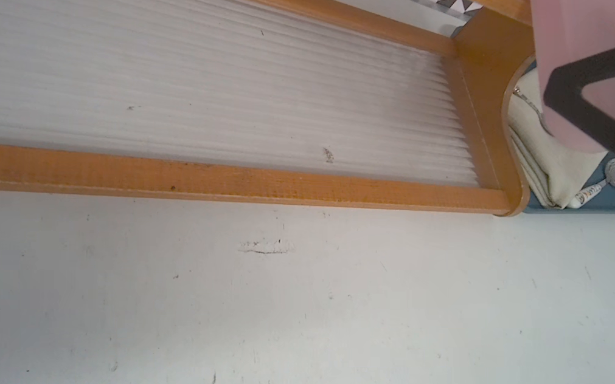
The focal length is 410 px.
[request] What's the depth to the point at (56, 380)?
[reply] 7.4 inches
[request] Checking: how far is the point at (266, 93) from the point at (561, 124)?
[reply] 7.7 inches
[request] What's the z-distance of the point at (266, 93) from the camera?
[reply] 12.5 inches
